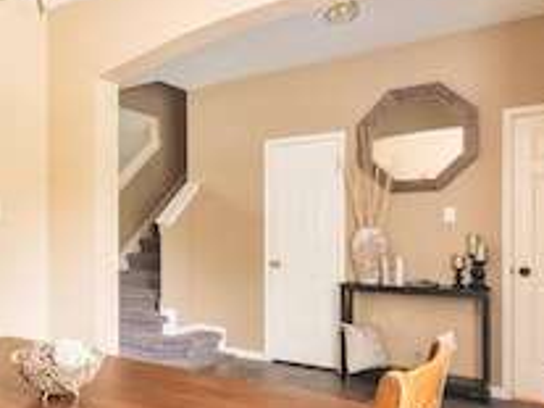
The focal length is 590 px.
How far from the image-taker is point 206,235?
494 cm

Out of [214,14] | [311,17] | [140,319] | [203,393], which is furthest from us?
[140,319]

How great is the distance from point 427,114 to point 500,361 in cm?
163

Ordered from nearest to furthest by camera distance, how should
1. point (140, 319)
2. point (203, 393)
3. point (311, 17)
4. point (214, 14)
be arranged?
point (203, 393), point (214, 14), point (311, 17), point (140, 319)

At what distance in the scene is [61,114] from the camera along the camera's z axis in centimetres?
318

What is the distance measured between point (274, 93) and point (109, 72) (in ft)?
6.29

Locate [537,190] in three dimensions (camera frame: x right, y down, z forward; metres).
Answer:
(1.50, -0.05, 4.02)

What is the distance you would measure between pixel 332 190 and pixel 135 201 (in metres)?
1.98

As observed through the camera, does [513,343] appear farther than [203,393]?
Yes

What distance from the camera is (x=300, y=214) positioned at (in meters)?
4.58

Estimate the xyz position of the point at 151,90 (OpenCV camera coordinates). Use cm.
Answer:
(-114, -106, 553)

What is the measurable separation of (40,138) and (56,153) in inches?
5.0

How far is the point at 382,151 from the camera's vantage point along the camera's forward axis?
4.37 meters

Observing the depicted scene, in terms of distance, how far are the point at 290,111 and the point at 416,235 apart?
50.5 inches

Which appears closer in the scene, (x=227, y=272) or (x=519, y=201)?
(x=519, y=201)

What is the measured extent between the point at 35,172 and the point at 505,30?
2.94m

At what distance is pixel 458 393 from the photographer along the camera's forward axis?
393cm

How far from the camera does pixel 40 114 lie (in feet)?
10.4

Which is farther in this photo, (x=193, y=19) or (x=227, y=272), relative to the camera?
(x=227, y=272)

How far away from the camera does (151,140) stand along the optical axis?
5.63m

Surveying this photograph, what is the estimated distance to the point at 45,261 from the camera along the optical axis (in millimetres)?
3164

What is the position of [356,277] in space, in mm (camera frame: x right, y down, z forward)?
(555, 526, 4365)

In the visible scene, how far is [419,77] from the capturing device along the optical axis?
14.1ft
